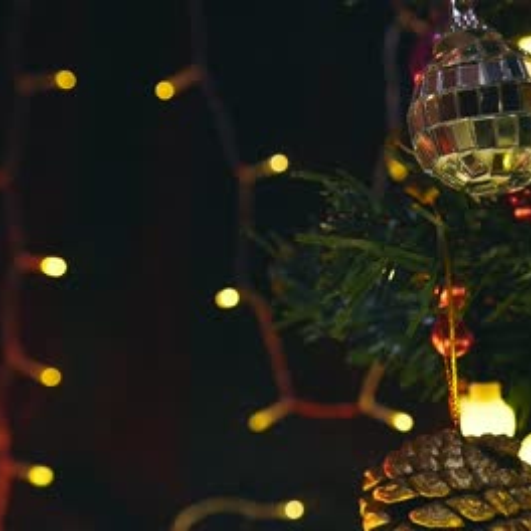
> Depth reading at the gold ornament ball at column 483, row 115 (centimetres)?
42.9 cm
